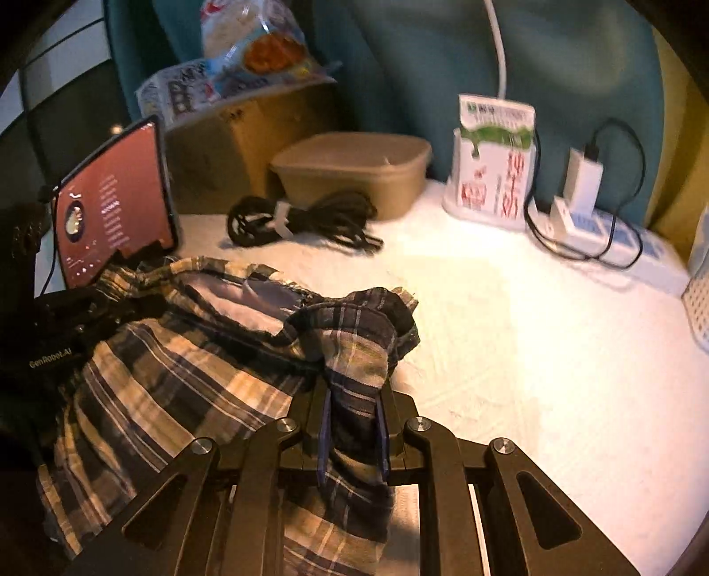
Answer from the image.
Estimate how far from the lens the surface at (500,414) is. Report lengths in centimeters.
I'd estimate 12.2 centimeters.
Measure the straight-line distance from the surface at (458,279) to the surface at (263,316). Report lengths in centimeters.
13.9 centimeters or so.
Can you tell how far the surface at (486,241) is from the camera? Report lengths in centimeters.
The surface at (486,241) sits about 21.5 centimeters away.
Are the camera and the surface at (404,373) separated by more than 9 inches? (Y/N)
N
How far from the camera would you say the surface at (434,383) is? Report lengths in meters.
Close to 0.141 meters.
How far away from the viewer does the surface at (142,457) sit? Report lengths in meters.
It's 0.077 meters away.
